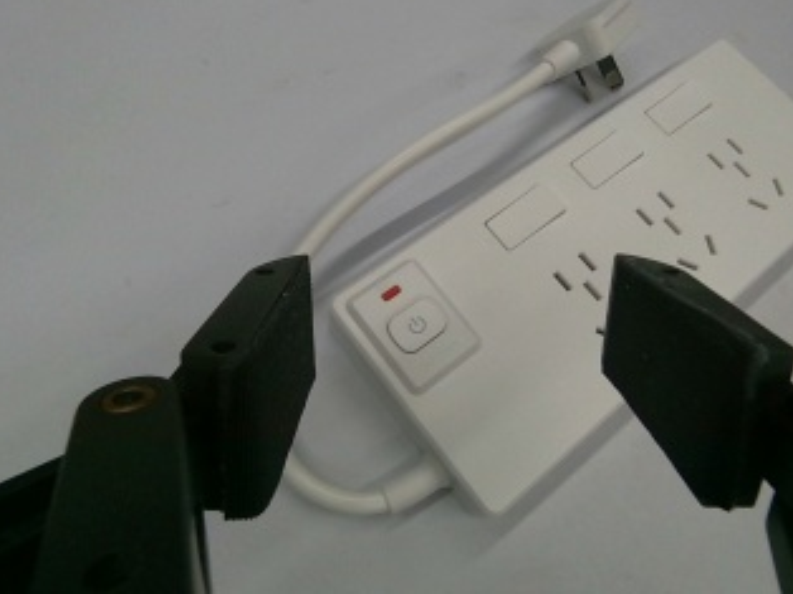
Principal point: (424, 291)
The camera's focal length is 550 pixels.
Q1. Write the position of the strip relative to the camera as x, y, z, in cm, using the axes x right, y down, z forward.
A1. (8.2, -2.4, 20.2)

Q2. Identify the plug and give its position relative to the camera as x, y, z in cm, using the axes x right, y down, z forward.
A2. (6.8, -10.0, 22.4)

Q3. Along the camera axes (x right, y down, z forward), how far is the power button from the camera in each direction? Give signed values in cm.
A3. (-0.2, 1.2, 17.7)

